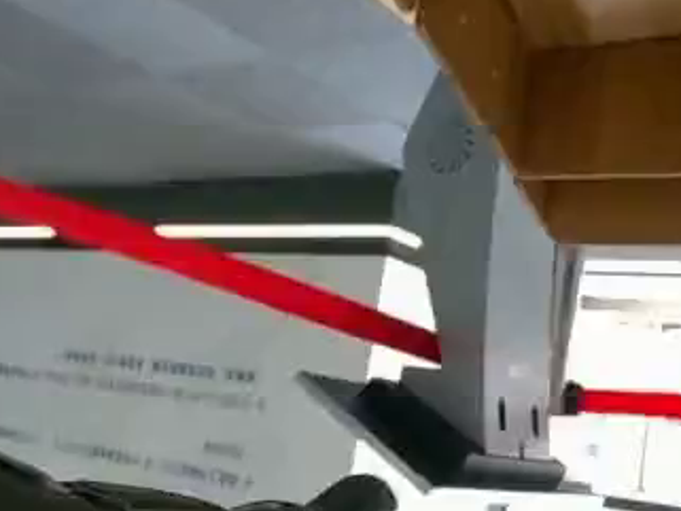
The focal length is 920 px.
Input: Does point x=472, y=227 or point x=136, y=310 sit farther from the camera? Use a full sentence.
Output: Comparing point x=136, y=310 and point x=472, y=227, the more distant object is point x=136, y=310.
Input: Need depth of point x=32, y=427 from the camera. Use a full sentence.
Output: The depth of point x=32, y=427 is 4.17 meters.
Input: Quick one: depth of point x=43, y=442? Use a full sentence.
Output: From where the picture was taken, point x=43, y=442 is about 4.12 meters away.
Input: Say which is more distant from the camera: point x=109, y=461 or point x=669, y=92. Use a full sentence.
Output: Comparing point x=669, y=92 and point x=109, y=461, the more distant object is point x=109, y=461.
